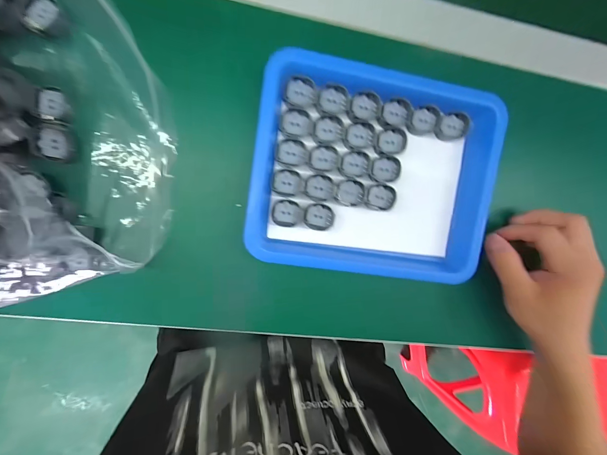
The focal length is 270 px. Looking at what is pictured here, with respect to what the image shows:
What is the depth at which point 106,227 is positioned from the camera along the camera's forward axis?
232mm

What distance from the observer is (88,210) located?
0.753 feet

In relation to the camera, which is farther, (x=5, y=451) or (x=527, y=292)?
(x=5, y=451)

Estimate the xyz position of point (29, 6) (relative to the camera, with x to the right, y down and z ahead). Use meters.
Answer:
(-0.205, -0.166, 0.199)

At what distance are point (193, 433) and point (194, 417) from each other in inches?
0.42

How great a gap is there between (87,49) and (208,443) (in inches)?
12.82

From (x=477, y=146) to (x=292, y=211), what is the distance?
7.33 inches

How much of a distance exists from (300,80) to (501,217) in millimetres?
242

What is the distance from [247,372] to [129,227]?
0.598 ft

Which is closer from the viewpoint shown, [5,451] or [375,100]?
[375,100]

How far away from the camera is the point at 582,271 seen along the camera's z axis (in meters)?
0.22

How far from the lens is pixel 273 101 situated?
22.0 cm

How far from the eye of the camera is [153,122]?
0.23 m

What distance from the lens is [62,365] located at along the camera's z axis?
0.97m

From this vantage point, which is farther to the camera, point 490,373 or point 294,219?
point 490,373

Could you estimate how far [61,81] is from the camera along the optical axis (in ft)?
0.70

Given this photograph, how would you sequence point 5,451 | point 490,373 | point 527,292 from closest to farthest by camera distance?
1. point 527,292
2. point 490,373
3. point 5,451

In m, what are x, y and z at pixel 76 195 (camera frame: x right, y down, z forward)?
(-0.193, -0.027, 0.227)

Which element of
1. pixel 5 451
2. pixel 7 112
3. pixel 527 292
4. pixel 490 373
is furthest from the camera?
pixel 5 451

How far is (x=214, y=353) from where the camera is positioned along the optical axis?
0.26m

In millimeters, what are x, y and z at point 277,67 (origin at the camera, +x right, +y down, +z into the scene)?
(-21, -129, 214)

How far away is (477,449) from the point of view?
93.0cm

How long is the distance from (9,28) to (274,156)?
0.21 metres
